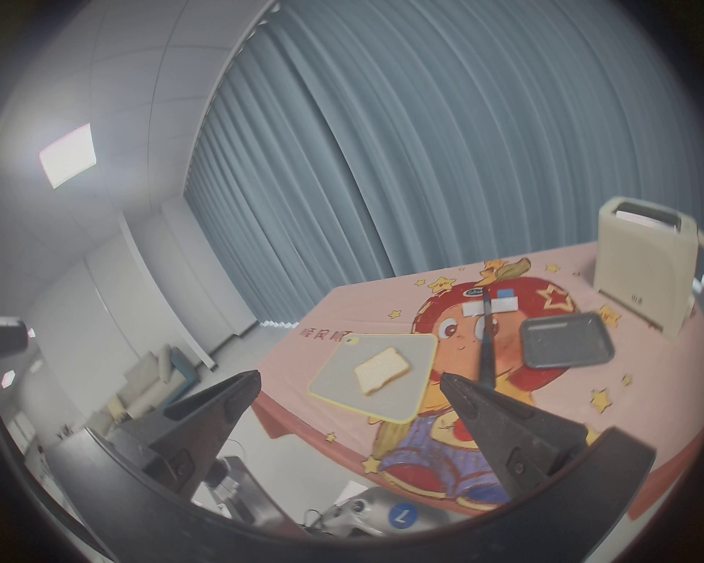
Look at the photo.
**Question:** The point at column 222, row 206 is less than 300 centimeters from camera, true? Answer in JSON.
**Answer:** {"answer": true}

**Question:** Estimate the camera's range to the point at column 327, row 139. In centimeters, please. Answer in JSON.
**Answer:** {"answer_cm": 100}

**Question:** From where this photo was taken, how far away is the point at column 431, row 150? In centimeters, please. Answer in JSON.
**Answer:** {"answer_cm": 80}

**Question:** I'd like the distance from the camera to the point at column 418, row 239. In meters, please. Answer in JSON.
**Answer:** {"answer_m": 1.07}

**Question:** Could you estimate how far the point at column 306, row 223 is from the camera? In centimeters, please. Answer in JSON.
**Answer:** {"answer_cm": 151}

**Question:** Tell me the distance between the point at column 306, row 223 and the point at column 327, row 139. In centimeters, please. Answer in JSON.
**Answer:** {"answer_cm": 68}

